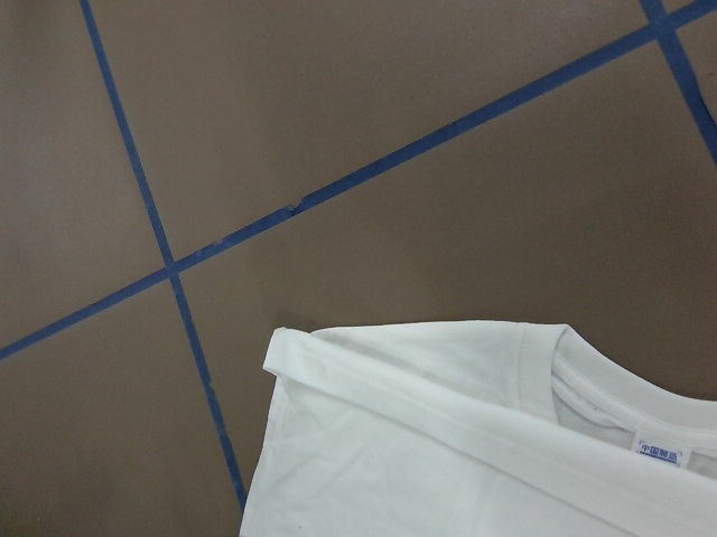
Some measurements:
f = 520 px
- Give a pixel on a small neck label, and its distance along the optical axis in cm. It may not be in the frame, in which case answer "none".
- x=658, y=450, 30.3 centimeters
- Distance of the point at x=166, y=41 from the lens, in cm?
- Roughly 44.2 centimeters.
